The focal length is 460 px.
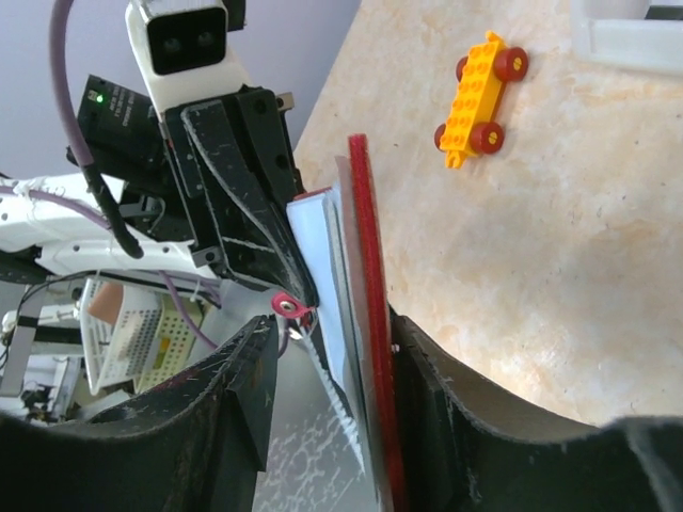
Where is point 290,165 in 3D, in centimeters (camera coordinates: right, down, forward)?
(-2.9, -5.1, 26.3)

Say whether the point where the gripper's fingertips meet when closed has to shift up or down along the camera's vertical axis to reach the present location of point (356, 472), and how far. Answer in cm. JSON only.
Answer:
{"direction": "down", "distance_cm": 19.0}

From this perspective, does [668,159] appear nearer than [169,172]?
Yes

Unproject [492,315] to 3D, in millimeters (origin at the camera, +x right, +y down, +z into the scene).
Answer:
(120, 47, 365)

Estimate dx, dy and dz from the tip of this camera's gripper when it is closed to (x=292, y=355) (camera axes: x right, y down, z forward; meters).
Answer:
(-0.061, 0.110, 0.460)

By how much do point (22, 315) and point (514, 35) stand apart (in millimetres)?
809

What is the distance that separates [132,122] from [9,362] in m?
0.629

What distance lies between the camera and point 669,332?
0.259 m

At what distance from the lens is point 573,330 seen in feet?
1.005

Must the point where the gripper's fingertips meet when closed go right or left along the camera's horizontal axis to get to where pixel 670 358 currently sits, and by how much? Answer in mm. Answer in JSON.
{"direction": "right", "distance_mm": 188}

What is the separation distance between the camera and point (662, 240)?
0.273 m

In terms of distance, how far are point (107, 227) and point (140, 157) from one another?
115 millimetres

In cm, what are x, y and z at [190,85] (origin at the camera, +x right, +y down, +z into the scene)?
(-8.4, -9.4, 25.5)

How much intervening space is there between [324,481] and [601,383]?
1.027ft

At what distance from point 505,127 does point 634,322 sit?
196 mm

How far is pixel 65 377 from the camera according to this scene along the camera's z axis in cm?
329.6

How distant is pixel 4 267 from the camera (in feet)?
1.556

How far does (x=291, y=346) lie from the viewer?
2.018ft

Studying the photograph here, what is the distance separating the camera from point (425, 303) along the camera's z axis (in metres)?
0.432

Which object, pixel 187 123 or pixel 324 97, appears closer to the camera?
pixel 187 123

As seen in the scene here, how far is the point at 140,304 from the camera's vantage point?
900 millimetres

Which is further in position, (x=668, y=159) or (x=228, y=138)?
(x=668, y=159)

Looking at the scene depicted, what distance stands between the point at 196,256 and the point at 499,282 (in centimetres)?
23.1

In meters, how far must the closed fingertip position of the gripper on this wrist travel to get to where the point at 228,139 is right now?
0.143

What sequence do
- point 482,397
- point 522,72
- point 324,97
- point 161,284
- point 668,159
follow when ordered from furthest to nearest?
point 161,284 → point 324,97 → point 522,72 → point 668,159 → point 482,397

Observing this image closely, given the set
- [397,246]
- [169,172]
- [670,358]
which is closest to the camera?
[670,358]

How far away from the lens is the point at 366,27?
2.148 feet
